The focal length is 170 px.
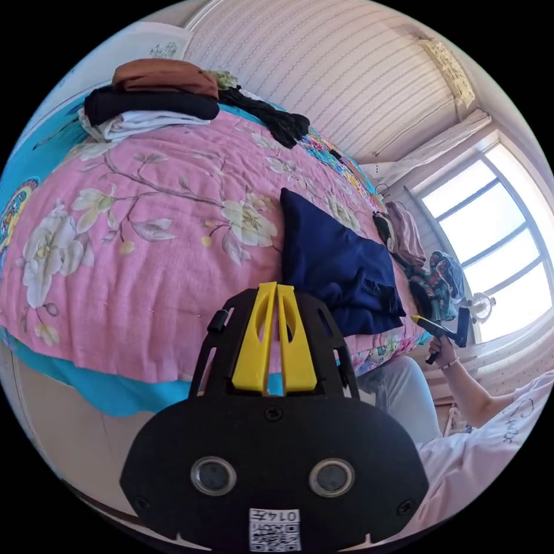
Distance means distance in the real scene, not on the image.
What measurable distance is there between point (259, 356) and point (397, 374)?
2.187ft

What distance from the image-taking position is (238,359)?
0.223 feet

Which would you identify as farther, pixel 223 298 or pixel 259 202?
pixel 259 202

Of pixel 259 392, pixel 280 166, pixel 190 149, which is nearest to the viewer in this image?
pixel 259 392

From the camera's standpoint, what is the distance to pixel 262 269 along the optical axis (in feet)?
0.822

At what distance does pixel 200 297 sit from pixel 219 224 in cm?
11.6

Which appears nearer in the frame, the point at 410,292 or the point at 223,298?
the point at 223,298

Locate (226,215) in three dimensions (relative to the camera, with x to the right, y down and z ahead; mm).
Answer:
(-80, -98, 248)

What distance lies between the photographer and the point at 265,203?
0.317m

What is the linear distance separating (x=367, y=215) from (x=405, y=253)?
0.278 metres

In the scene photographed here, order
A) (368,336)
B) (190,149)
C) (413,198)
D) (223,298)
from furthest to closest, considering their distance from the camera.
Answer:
(413,198) > (368,336) > (190,149) > (223,298)

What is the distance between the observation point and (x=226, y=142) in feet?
1.151

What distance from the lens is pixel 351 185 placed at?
883mm

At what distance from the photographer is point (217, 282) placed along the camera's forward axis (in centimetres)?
20.3

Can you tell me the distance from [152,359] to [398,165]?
8.825ft

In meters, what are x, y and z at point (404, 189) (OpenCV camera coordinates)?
(1.714, -1.209, 1.679)

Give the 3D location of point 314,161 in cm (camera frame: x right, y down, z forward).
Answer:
(17.7, -55.0, 67.4)

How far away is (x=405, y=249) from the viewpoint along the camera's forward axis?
2.216 feet

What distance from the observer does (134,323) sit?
132 millimetres

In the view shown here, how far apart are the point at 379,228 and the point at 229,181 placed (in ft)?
2.628

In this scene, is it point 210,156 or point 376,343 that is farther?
point 376,343

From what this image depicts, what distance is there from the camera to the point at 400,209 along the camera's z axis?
2.530 ft

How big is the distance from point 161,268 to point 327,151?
139.3 centimetres
